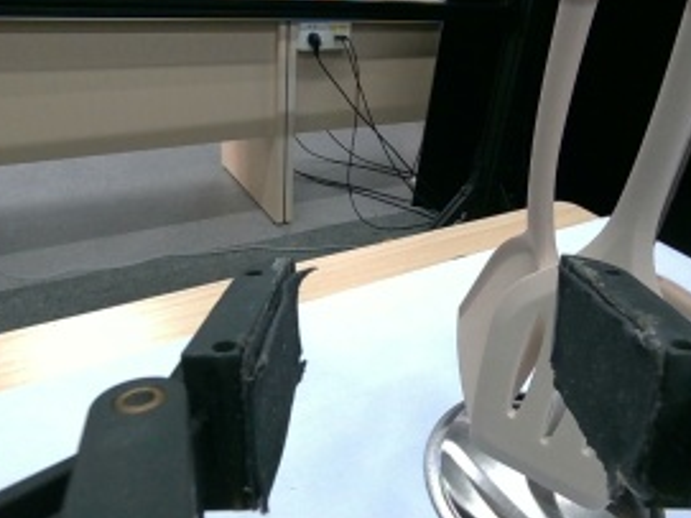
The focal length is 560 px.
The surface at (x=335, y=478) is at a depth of 337 millimetres.
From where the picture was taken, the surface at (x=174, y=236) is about 1848 millimetres away.
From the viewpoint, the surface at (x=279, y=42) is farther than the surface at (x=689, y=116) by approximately 1439 millimetres.
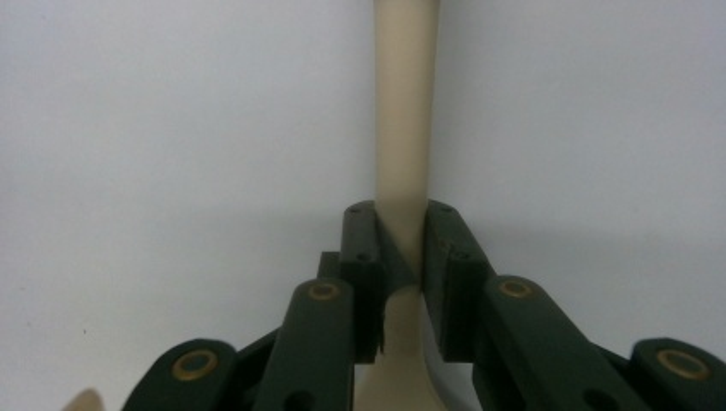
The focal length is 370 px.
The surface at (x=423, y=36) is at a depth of 73 millimetres.
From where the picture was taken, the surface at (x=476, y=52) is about 119 millimetres away.
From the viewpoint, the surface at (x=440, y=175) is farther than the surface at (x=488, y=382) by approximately 54 millimetres.
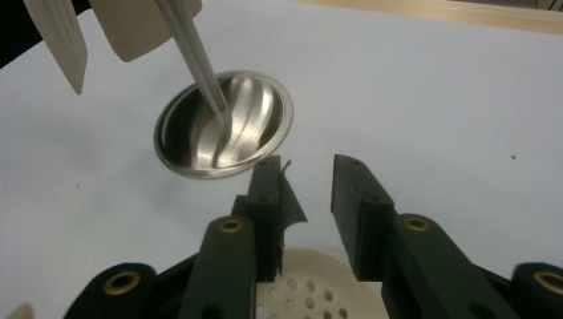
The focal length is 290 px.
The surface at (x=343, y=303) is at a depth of 178 millimetres.
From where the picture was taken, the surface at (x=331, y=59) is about 337 millimetres away.
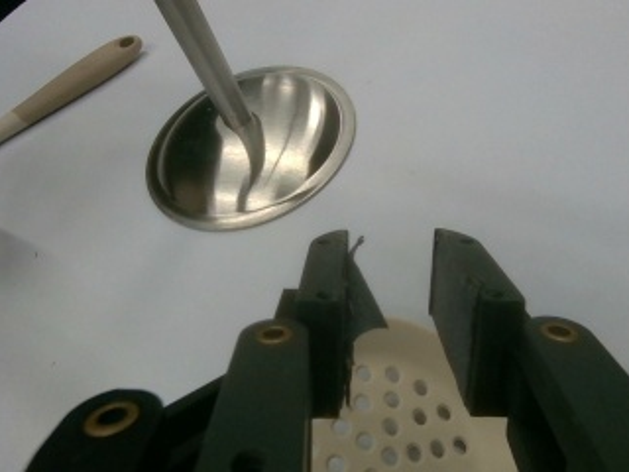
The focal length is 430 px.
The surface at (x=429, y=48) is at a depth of 306 millimetres.
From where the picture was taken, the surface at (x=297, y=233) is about 251 millimetres away.
